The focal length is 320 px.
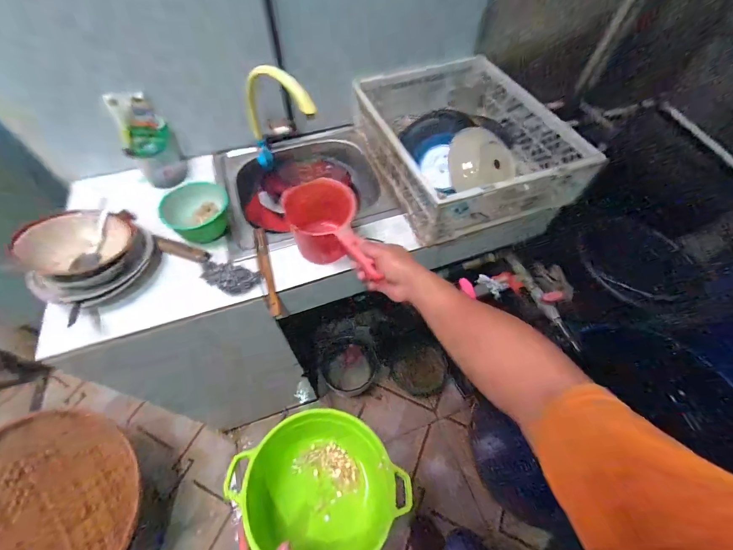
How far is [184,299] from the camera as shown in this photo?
0.700 meters

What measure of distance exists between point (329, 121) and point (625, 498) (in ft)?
3.363

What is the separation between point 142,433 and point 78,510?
12.16 inches

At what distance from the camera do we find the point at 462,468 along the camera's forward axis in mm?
1283

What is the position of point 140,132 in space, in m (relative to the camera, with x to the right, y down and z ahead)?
(-0.504, -0.317, 0.706)

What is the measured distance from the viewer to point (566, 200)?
81.4 centimetres

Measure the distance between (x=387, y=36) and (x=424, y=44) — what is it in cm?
10.1

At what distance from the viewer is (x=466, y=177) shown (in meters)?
0.700

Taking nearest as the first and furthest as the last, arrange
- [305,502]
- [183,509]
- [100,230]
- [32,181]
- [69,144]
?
[305,502], [100,230], [69,144], [183,509], [32,181]

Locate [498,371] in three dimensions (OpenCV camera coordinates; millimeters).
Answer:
(152, 111, 363)

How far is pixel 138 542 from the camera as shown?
107.3 centimetres

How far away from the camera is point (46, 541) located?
0.901 meters

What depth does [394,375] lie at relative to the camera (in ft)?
4.743

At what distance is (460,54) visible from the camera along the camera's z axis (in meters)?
0.876

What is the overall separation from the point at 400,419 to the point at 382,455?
0.999 metres

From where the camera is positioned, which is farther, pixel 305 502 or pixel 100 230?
pixel 100 230

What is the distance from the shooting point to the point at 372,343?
148.6 cm

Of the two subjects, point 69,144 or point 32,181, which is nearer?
point 69,144

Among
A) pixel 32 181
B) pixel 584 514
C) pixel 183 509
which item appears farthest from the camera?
pixel 32 181

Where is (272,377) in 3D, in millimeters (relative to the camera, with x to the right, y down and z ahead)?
(-507, 552, 1697)

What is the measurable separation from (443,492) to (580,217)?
1.165 m

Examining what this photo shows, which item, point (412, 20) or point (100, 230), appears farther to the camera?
point (412, 20)

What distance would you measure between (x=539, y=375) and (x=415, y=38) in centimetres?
87.9
